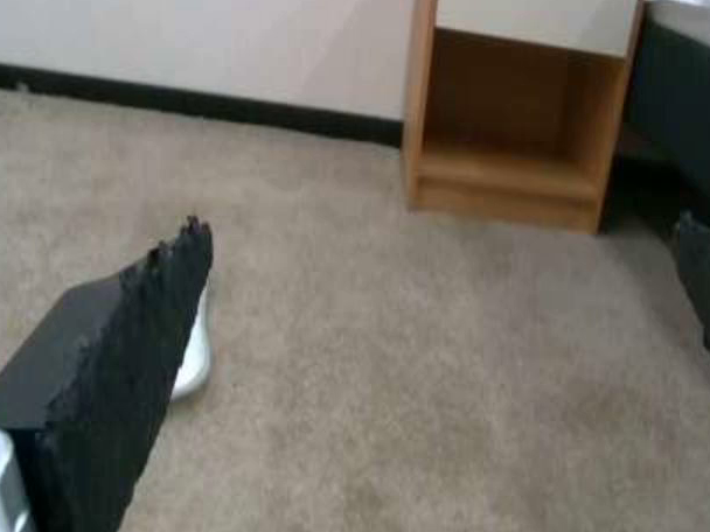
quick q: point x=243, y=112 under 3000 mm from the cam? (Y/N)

Y.

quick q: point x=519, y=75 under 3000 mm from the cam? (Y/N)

Y.

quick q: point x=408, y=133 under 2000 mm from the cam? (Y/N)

Y.

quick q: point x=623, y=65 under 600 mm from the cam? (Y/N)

N.

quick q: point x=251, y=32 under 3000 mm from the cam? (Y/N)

Y.

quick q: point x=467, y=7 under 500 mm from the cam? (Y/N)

N.

